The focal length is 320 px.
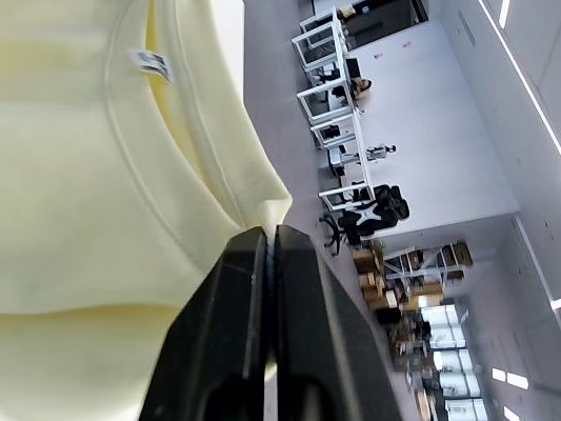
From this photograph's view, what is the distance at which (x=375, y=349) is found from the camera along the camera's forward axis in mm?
59

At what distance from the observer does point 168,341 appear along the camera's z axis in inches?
2.35

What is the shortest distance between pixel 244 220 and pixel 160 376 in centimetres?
5.9

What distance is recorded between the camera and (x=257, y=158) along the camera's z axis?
11.5 cm

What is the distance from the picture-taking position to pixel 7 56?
16.6 cm

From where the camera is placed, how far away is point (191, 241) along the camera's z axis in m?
0.113

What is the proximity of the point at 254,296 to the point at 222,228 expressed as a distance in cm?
4.9

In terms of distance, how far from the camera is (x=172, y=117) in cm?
13.4

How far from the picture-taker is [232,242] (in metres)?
0.080

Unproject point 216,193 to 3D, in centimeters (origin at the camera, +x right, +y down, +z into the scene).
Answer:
(-2.3, -0.6, 11.6)

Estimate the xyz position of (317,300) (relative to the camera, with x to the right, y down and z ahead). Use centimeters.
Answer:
(0.7, 1.8, 6.4)

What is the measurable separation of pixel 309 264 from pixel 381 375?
0.082 ft

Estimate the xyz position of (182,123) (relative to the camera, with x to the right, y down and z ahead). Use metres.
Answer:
(-0.040, -0.036, 0.131)

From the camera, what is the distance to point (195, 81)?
0.138 meters

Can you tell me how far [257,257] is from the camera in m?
0.074
